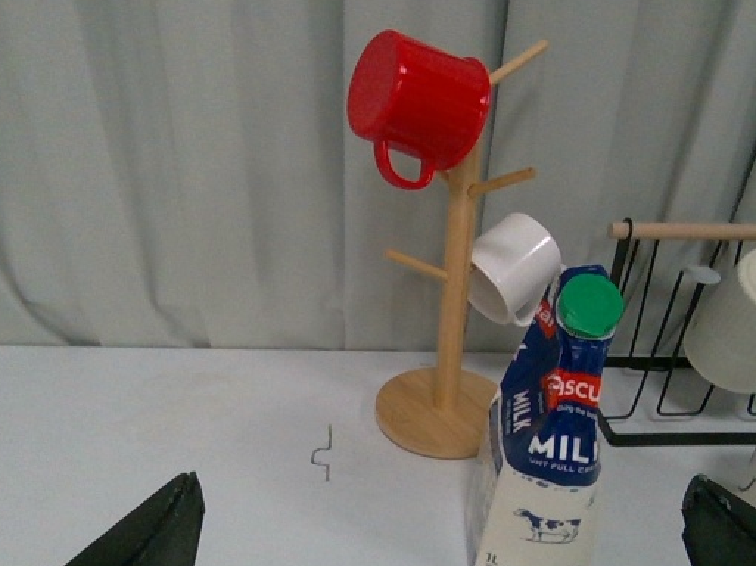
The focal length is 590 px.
Query: Distance, please: fingertips to the cup at 419,99. (in mm) Return JSON.
Result: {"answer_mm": 308}
